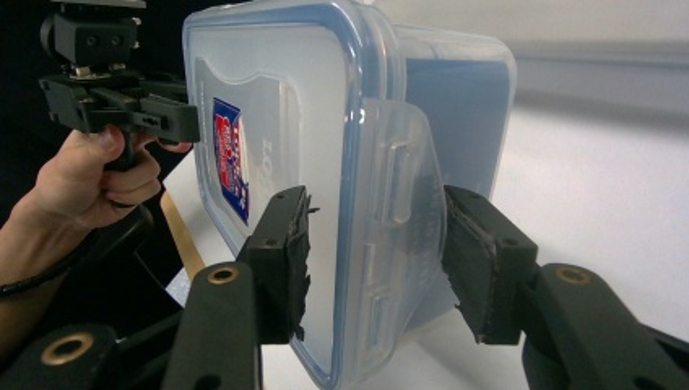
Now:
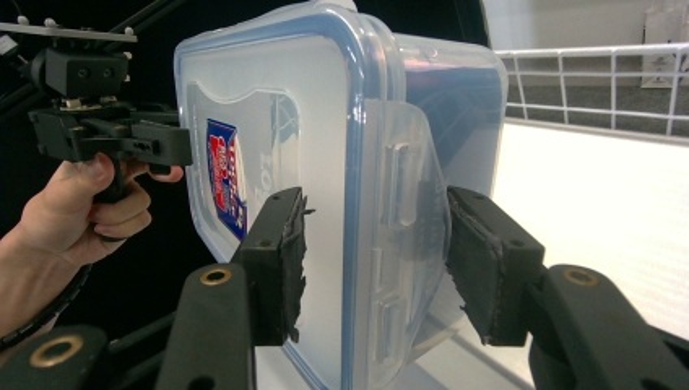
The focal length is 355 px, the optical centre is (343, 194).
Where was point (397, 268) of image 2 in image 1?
moved
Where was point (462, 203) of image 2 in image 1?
on the gripper
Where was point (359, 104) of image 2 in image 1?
moved
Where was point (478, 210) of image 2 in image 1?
on the gripper
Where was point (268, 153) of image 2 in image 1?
moved
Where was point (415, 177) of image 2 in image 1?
moved
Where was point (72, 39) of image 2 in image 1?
moved
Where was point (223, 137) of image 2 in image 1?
moved
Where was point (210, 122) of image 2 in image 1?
moved
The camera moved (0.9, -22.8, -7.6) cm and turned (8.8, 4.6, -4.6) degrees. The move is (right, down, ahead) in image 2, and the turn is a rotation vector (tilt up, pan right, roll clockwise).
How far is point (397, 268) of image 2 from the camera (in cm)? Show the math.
In image 1: it moved, so can't triangulate
Estimated depth ~ 9.2 cm
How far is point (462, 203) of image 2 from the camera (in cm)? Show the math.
In image 1: it moves with the camera, so can't triangulate
Estimated depth ~ 8.9 cm
